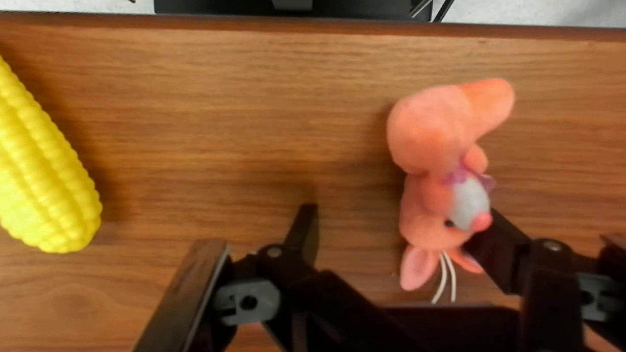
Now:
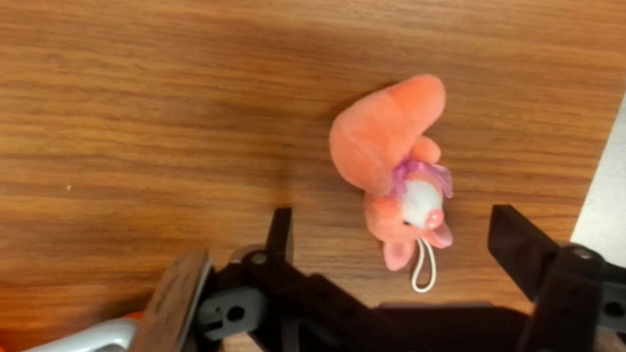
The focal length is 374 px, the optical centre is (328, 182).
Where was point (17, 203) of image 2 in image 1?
hidden
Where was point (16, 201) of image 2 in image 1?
hidden
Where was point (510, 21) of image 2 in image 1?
out of view
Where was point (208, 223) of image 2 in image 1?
hidden
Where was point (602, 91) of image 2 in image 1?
out of view
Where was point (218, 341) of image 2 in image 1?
on the gripper
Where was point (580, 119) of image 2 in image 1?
out of view
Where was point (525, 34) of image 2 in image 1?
out of view
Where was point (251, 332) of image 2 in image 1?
on the gripper
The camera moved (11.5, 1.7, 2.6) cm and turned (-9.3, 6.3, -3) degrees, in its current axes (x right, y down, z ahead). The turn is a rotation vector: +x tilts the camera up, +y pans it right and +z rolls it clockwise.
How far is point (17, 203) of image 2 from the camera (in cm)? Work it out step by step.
Match in image 1: hidden, so can't triangulate
Depth ≈ 15.2 cm
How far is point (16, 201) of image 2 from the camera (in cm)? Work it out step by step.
Match in image 1: hidden, so can't triangulate
Depth ≈ 15.1 cm
